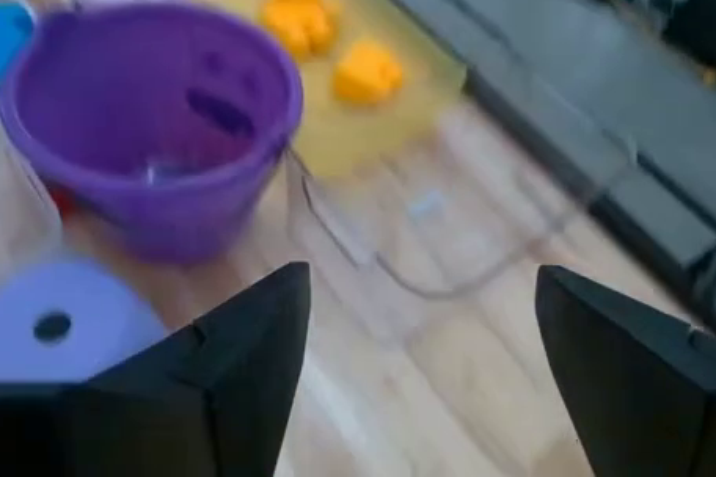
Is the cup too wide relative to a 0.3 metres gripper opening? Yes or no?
no
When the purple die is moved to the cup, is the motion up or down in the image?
up
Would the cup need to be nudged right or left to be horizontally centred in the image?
right
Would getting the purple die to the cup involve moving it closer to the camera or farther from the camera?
farther
